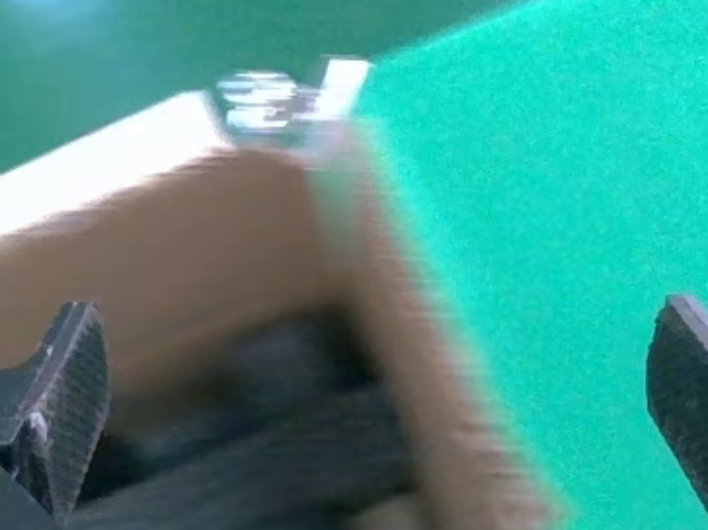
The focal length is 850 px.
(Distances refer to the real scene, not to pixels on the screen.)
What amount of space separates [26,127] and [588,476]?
37.6cm

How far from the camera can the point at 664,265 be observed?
454 millimetres

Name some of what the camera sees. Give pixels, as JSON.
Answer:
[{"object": "carton", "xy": [137, 242]}]

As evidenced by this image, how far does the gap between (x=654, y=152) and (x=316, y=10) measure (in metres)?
0.212

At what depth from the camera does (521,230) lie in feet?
1.504

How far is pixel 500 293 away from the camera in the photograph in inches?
17.67

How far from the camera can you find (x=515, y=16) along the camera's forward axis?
19.29 inches

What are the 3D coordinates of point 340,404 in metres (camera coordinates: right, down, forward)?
(-0.007, 0.071, 0.428)

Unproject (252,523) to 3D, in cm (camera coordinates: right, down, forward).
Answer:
(-5.0, 12.7, 41.4)

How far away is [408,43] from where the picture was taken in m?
0.494

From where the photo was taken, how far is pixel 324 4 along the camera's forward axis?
1.686ft

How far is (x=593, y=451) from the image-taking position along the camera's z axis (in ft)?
1.401

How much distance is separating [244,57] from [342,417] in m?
0.227

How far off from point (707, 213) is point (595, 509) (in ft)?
0.555

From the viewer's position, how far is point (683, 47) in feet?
1.597
